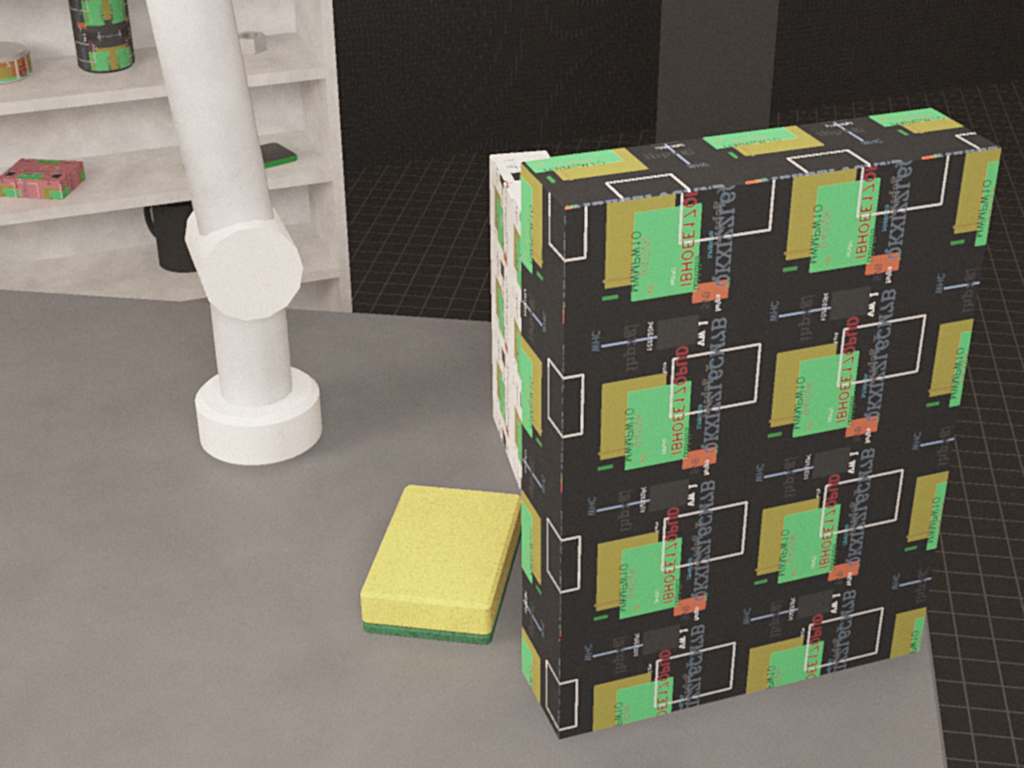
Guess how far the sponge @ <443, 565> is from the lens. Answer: 78.2 cm
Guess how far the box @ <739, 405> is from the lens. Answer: 64.4 cm
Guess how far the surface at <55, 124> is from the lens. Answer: 205.7 cm
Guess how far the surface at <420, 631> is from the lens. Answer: 76.7 cm
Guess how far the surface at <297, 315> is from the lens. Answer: 109.5 cm
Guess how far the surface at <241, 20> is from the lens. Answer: 207.8 cm
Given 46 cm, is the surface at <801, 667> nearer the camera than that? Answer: no
